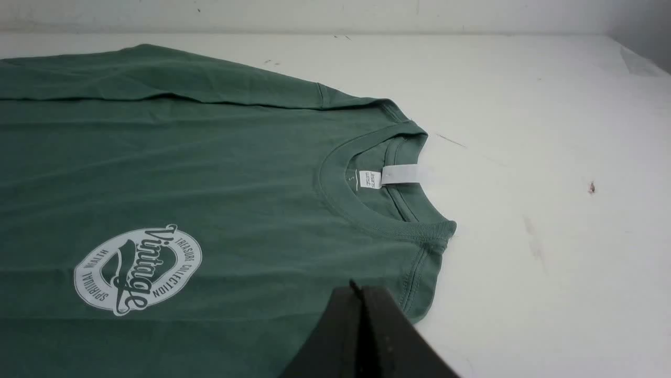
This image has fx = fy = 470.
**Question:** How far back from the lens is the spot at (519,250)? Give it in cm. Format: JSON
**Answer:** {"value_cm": 35.7}

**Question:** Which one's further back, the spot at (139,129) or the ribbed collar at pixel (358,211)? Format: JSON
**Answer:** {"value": "spot at (139,129)"}

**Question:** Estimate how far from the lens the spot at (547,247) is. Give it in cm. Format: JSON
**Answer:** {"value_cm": 36.1}

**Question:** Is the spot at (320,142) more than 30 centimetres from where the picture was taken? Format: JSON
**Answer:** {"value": true}

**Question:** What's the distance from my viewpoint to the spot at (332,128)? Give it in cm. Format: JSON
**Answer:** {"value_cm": 49.2}

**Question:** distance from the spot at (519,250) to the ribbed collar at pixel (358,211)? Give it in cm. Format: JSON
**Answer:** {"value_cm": 12.5}

